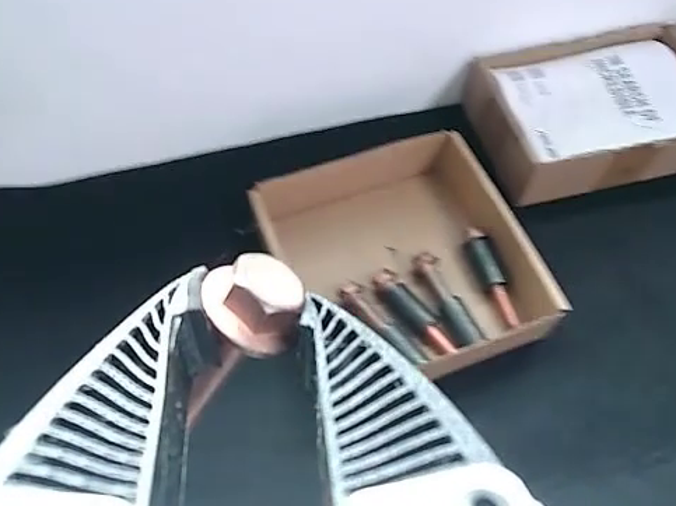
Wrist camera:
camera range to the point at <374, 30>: 51.5 centimeters
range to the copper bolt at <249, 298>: 12.3 centimeters
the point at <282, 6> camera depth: 46.9 centimeters
